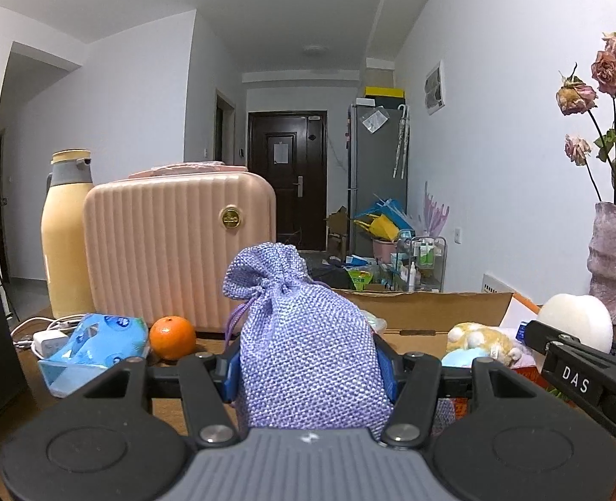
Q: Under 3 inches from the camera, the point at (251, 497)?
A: Yes
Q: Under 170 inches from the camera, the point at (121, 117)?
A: Yes
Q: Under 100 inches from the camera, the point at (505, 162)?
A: Yes
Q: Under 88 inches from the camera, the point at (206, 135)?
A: No
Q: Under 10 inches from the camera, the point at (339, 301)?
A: Yes
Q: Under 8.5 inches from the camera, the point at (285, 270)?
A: Yes
